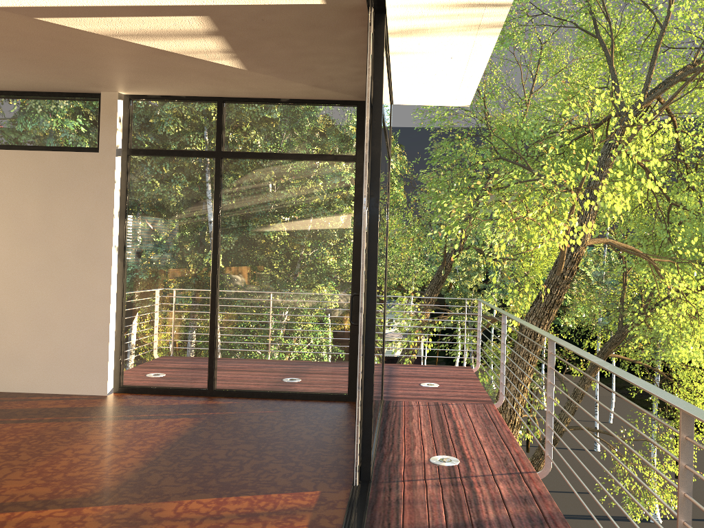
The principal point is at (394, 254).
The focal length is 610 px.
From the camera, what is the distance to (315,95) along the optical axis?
15.9 ft

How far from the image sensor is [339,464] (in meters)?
3.47

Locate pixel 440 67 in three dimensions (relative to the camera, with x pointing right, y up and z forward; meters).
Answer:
(0.33, 1.35, 4.39)

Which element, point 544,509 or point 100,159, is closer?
point 544,509

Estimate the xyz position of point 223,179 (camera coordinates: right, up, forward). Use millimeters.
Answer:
(-1418, 624, 5049)

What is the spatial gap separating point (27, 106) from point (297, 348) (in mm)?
3020

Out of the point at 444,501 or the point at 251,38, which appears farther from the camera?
the point at 251,38

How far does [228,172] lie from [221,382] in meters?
1.74

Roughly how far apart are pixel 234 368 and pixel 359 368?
7.41 feet

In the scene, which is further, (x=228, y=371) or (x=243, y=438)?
(x=228, y=371)

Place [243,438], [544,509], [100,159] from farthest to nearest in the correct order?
[100,159]
[243,438]
[544,509]

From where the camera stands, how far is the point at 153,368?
5.04 m

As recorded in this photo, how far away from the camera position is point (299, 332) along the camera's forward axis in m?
5.02

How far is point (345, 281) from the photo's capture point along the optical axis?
502 cm

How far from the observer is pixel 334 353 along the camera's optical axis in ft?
16.5

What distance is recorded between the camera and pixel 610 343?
13809 mm

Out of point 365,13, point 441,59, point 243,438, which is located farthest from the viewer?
point 441,59

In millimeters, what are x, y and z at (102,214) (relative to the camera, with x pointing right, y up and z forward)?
(-2380, 327, 4957)

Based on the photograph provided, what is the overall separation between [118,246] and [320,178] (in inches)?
69.9

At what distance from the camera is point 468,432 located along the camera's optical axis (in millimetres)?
4191

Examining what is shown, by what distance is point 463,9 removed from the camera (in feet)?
11.1

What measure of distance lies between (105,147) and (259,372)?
223cm

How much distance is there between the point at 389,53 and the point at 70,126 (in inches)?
116
